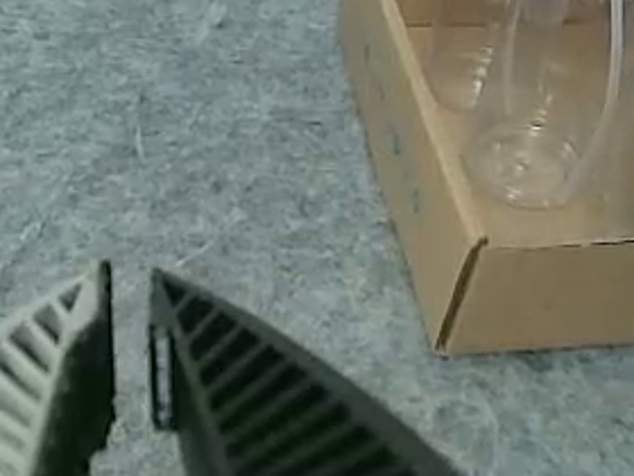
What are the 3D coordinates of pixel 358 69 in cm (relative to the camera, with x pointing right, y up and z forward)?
(1.7, 6.7, 40.7)

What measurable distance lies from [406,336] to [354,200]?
0.063 metres

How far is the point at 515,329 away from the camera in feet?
1.066

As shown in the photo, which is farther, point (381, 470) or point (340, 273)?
point (340, 273)

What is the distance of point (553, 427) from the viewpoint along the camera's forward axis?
0.322 metres

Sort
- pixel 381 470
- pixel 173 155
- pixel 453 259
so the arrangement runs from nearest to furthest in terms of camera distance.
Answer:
pixel 381 470
pixel 453 259
pixel 173 155

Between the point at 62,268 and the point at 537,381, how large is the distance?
15.9 centimetres

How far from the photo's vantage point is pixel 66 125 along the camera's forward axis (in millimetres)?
395

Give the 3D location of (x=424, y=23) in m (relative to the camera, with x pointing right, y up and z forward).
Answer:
(0.048, 0.096, 0.455)

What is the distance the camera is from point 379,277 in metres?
0.359

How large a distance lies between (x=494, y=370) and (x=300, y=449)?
0.244m

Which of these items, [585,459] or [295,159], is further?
[295,159]

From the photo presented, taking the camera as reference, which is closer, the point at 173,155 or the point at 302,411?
the point at 302,411

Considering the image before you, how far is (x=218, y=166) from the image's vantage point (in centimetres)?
38.9

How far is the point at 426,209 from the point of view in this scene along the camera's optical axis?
0.328 m

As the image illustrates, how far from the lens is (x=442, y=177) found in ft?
1.009

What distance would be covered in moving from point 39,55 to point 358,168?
0.145 meters

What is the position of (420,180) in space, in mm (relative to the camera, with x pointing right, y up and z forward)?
(33, 19, 333)

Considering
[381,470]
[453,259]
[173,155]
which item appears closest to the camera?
[381,470]

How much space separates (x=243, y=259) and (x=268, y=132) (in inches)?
2.70

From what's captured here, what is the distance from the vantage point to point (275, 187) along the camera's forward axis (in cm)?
38.4

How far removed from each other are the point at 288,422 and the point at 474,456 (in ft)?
0.726

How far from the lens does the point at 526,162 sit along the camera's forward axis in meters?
0.389
